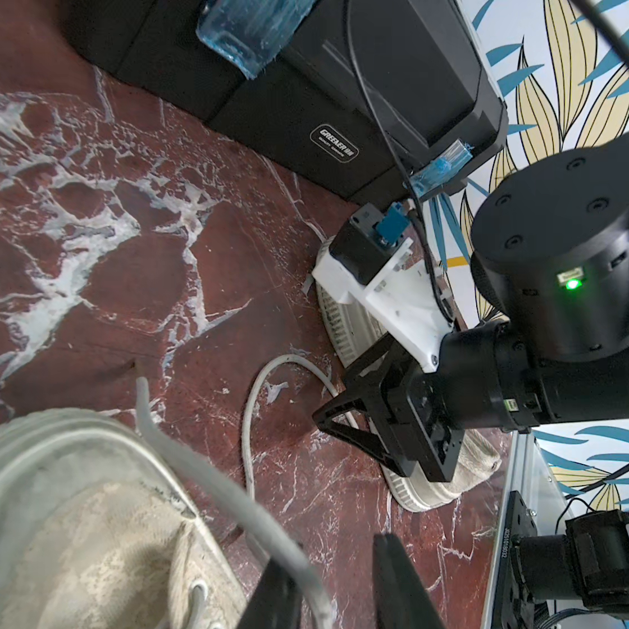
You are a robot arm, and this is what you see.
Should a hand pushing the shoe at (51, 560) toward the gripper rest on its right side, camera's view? no
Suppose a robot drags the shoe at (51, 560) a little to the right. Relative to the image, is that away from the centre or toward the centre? toward the centre
